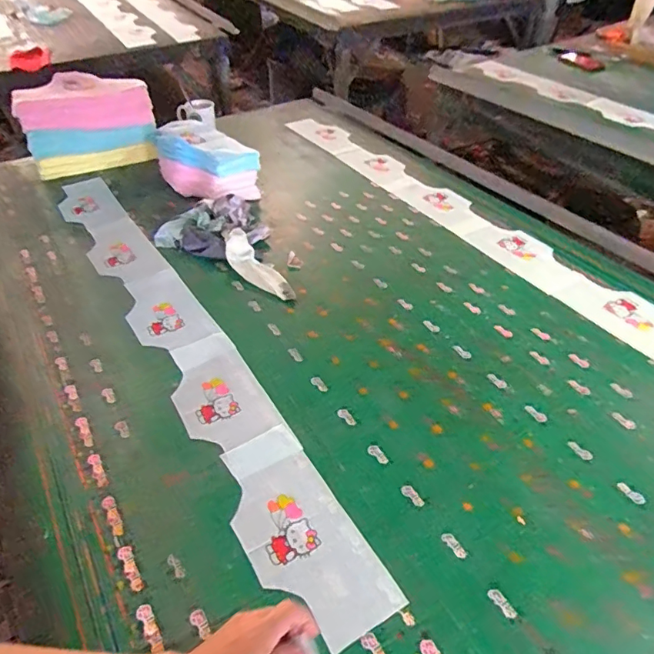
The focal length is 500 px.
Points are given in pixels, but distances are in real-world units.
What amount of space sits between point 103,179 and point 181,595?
119.3cm

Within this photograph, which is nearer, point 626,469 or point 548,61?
point 626,469

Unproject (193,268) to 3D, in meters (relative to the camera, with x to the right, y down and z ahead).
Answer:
(-0.287, -0.124, 1.037)

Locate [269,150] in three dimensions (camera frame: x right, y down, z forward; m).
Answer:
(-0.187, -0.564, 1.573)

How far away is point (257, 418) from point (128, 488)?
0.207 m

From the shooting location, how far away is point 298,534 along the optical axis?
2.050 feet

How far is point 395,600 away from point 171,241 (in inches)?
32.89

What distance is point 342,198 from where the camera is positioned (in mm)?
1275

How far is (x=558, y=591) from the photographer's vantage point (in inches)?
23.46

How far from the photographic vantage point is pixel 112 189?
135.9 cm

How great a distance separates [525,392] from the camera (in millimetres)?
811

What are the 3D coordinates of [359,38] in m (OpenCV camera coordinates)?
(0.151, -1.397, 2.426)

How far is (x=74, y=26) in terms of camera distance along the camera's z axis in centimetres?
215.3

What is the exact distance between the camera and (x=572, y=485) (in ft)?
2.297

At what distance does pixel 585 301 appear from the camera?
983 millimetres

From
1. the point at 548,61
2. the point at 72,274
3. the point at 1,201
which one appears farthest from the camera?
the point at 548,61

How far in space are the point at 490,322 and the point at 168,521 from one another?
0.644 metres

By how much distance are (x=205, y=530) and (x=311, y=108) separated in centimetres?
156.6

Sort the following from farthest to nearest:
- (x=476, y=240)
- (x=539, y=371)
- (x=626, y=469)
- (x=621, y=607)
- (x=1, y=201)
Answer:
(x=1, y=201)
(x=476, y=240)
(x=539, y=371)
(x=626, y=469)
(x=621, y=607)

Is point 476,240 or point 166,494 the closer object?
point 166,494

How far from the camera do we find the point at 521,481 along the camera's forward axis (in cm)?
70.2

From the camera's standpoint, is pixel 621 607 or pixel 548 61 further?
pixel 548 61

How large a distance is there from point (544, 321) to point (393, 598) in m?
0.586
